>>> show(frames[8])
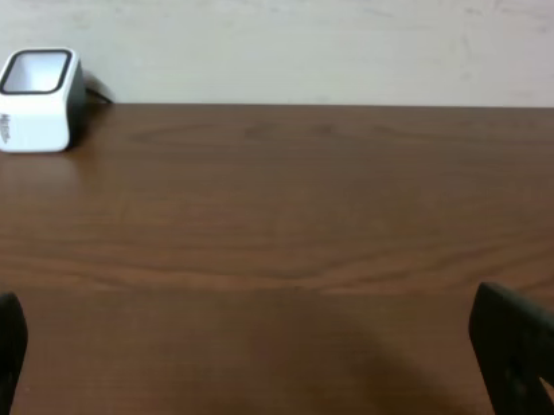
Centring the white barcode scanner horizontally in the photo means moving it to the right.
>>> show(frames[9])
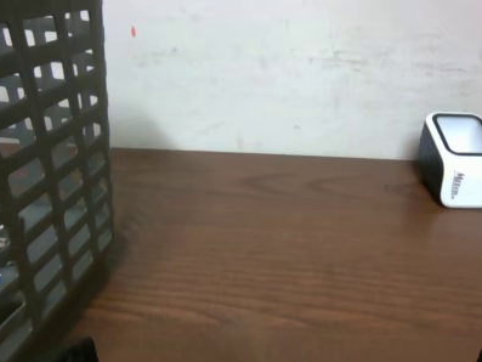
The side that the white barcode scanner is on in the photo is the right.
